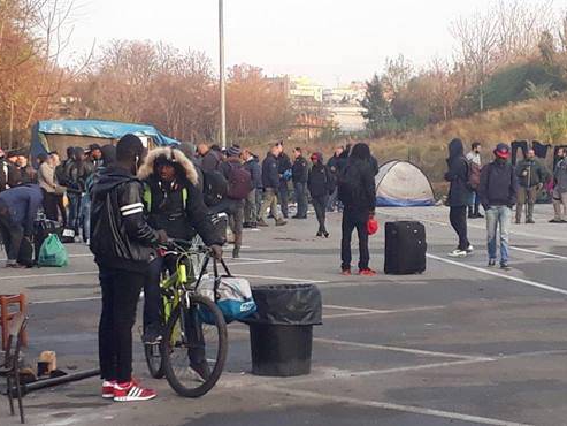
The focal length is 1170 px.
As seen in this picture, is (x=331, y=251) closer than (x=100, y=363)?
No

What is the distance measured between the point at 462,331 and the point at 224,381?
338cm

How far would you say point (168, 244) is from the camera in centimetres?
850

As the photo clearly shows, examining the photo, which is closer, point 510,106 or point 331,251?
point 331,251

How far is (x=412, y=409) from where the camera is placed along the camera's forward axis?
26.5 feet

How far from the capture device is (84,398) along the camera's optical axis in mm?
8555

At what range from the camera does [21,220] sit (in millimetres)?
17548

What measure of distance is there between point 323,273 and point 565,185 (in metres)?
11.4

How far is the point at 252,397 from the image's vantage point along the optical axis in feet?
27.7

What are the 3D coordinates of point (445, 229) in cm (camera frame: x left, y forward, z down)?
(-352, 2523, 36)

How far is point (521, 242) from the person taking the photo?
21517mm

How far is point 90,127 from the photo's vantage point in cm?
3290

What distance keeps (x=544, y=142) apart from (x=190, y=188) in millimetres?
36546

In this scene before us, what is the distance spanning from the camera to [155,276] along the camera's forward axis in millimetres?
9128

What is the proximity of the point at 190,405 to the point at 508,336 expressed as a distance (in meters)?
4.07

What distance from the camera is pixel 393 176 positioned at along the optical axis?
35165mm

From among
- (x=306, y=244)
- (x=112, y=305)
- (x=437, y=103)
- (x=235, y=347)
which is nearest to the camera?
(x=112, y=305)

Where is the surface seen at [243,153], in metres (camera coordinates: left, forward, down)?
(0.87, 25.35, -1.29)

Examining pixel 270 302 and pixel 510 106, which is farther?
pixel 510 106

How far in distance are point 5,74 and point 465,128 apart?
24047 mm

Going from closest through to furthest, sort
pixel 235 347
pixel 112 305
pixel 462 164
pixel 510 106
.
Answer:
pixel 112 305 → pixel 235 347 → pixel 462 164 → pixel 510 106

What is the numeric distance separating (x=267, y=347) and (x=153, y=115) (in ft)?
188

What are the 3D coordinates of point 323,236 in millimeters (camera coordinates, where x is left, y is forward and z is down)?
(-805, 23299, 472)
